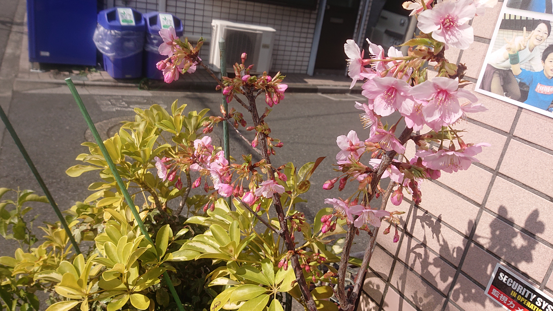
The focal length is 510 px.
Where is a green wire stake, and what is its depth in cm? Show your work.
Pixel: (224, 102)
Opposite edges: (222, 37), (229, 207)
Apparent size = sqrt((229 - 222)^2 + (207 - 37)^2) = 170 px
True size ≈ 49.9 cm
Distance = focal length * true size / apparent size = 510 * 49.9 / 170 = 149.7 cm
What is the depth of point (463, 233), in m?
1.410
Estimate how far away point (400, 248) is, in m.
1.578
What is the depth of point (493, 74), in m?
1.326
